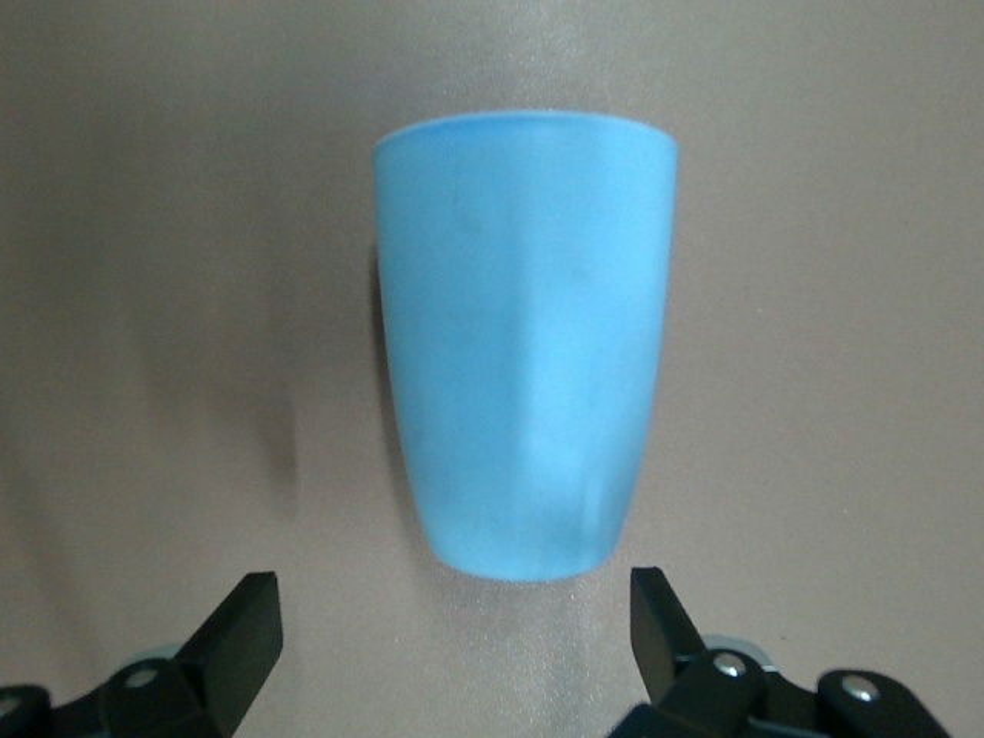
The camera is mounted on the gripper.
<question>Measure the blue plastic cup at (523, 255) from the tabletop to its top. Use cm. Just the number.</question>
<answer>7.0</answer>
